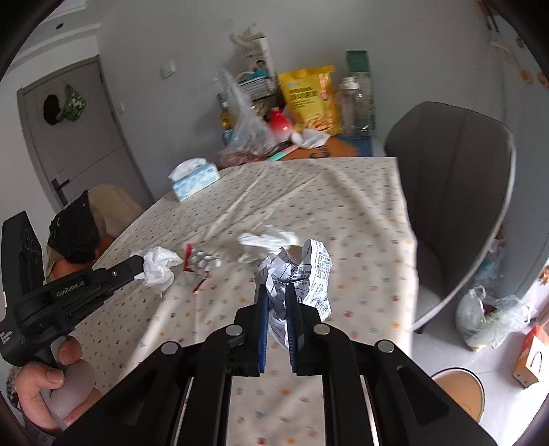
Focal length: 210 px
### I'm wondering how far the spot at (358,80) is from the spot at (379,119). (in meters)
0.211

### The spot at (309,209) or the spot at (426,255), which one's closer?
spot at (309,209)

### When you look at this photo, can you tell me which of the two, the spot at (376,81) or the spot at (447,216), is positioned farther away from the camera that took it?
spot at (376,81)

